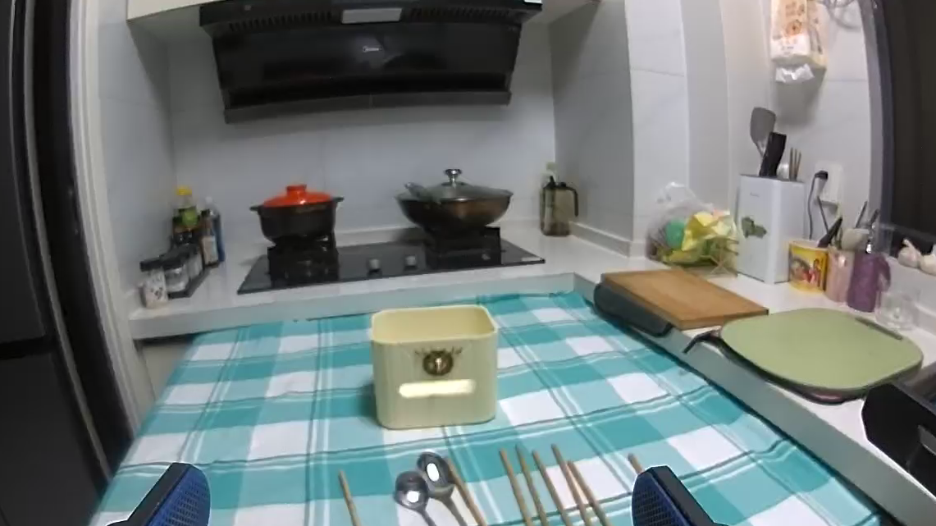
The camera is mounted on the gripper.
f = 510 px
[request] Find the distance between the cream plastic utensil box @ (x=432, y=357) and the camera.
A) 61.6 centimetres
B) 35.7 centimetres
[reply] A
[request] How wide is the cream plastic utensil box @ (x=432, y=357), so I know how far to open the claw?
A) 8.2 centimetres
B) 15.4 centimetres
[reply] B
[request] Quick one: depth of the fridge?
A) 61.4 centimetres
B) 23.8 centimetres
C) 38.2 centimetres
D) 98.7 centimetres
[reply] D
[request] Next, the distance between the cream plastic utensil box @ (x=432, y=357) and the fridge @ (x=9, y=483).
A) 253.5 centimetres
B) 124.3 centimetres
[reply] B
